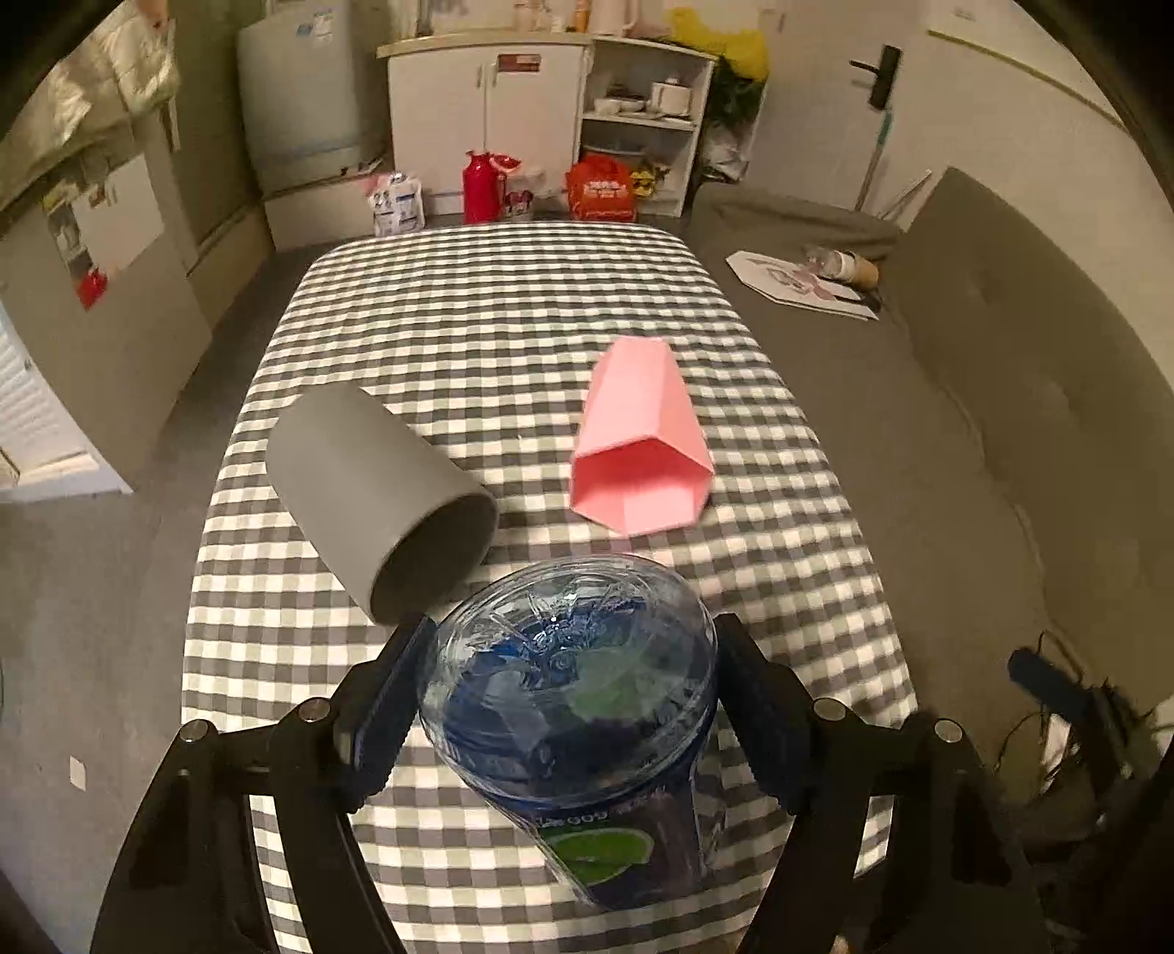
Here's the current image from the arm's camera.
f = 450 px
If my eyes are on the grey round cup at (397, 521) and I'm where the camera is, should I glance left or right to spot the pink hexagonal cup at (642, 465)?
right
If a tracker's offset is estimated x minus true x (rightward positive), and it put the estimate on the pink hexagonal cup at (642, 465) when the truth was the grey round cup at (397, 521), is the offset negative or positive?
positive
